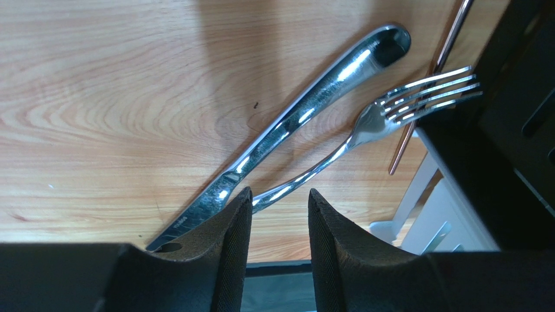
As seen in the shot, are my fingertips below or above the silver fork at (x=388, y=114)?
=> In the shot, the fingertips are below the silver fork at (x=388, y=114).
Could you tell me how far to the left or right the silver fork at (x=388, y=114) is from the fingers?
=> 5.4 centimetres to the right.
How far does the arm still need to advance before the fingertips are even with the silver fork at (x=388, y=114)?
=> Around 2.6 centimetres to go.
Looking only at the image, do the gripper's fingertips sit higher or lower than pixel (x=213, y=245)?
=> In the image, the gripper's fingertips appear higher than pixel (x=213, y=245).
